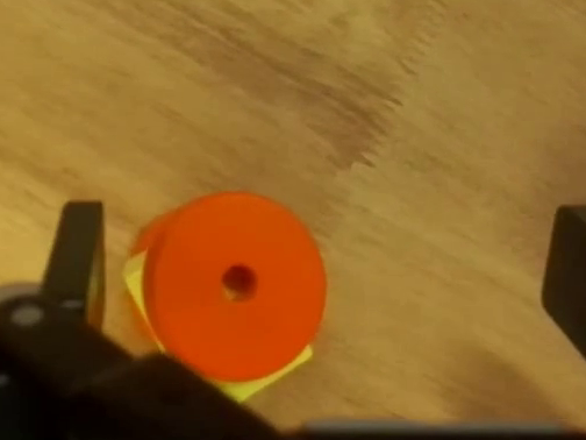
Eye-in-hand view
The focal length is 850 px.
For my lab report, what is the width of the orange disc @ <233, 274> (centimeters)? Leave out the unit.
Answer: 3.6
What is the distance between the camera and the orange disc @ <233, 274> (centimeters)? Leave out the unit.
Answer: 16.9
